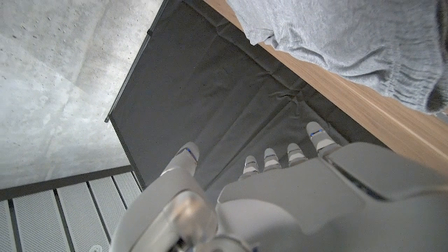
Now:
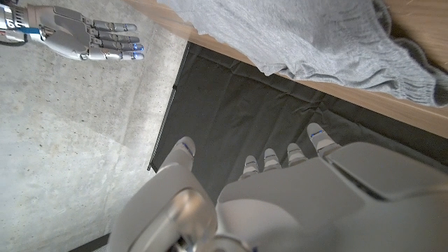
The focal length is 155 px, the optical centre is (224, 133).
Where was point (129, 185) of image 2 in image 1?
[82, 134]
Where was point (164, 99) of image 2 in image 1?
[135, 44]
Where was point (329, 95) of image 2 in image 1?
[309, 86]
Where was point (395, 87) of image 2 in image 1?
[385, 78]
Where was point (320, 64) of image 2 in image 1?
[310, 28]
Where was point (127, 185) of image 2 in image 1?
[79, 133]
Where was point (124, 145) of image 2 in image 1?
[78, 86]
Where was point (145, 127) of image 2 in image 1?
[108, 71]
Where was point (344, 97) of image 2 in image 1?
[323, 92]
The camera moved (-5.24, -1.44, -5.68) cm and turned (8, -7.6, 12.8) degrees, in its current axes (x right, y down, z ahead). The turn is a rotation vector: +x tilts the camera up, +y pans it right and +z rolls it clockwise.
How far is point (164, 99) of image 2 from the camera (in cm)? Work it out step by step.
Same point in image 1: (135, 44)
Lens distortion: small, but non-square pixels can throw off triangulation
Depth by eye ≈ 110.7 cm
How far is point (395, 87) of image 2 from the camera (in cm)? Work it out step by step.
Same point in image 1: (385, 78)
Lens distortion: small, but non-square pixels can throw off triangulation
Depth by eye ≈ 20.5 cm
